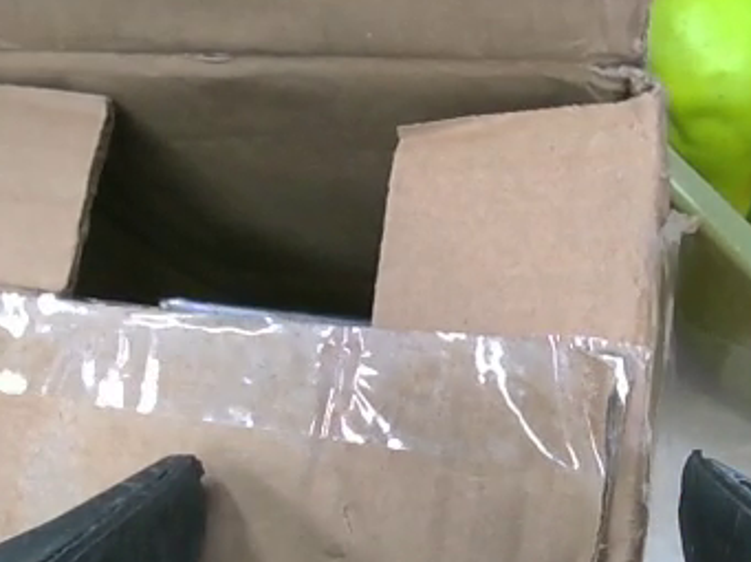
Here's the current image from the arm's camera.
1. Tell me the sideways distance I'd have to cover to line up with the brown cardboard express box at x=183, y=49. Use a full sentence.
Measured sideways from the fingers, the position of the brown cardboard express box at x=183, y=49 is 51 millimetres left.
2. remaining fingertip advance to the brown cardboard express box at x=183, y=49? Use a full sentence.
In the pointing direction, the distance still to close between the jaws and the brown cardboard express box at x=183, y=49 is 75 millimetres.
